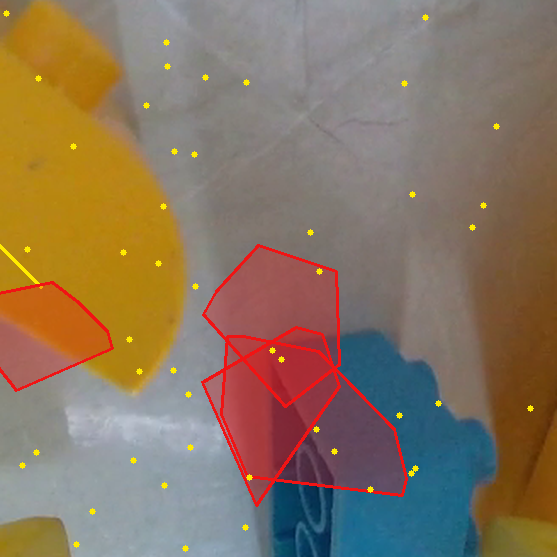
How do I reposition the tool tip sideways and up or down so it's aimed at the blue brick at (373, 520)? 1.2 cm to the right, 1.2 cm up
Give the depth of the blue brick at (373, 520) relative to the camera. 8.2 cm
